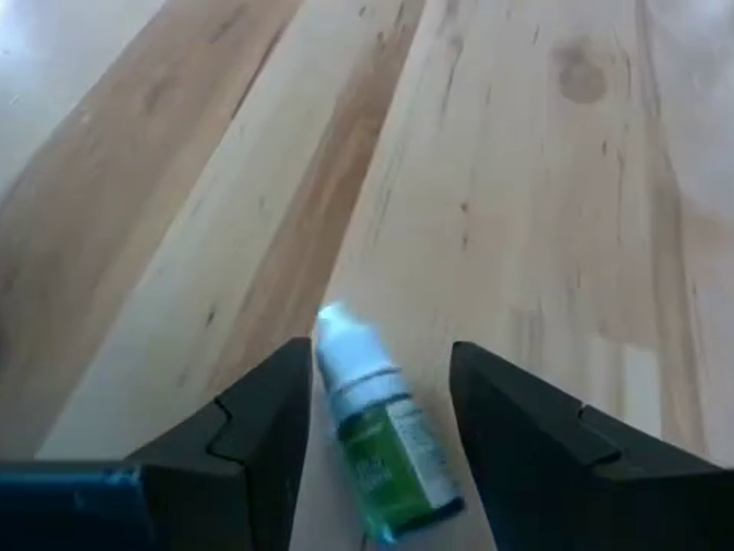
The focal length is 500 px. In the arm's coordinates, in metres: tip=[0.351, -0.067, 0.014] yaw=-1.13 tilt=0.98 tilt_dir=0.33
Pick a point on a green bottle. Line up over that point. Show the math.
Green bottle: at (379, 444)
Spot straight below the gripper: (391, 366)
Error right in the image ≈ -0.004 m
Error up in the image ≈ -0.018 m
Image right, in the arm's axes = (cos(yaw), sin(yaw)) = (cos(-1.13), sin(-1.13)) = (0.427, -0.904)
Image up, in the arm's axes = (-sin(yaw), cos(yaw)) = (0.904, 0.427)
Move = error right × image right + error up × image up = -0.004 × (0.427, -0.904) + (-0.018) × (0.904, 0.427) = (-0.018, -0.004) m
Target = tip + move = (0.351, -0.067) + (-0.018, -0.004) = (0.333, -0.071) m
Distance to move = √((-0.018)² + (-0.004)²) = 0.018 m
Lined up before the move (within 0.02 m)? 0.018 < 0.02, so yes
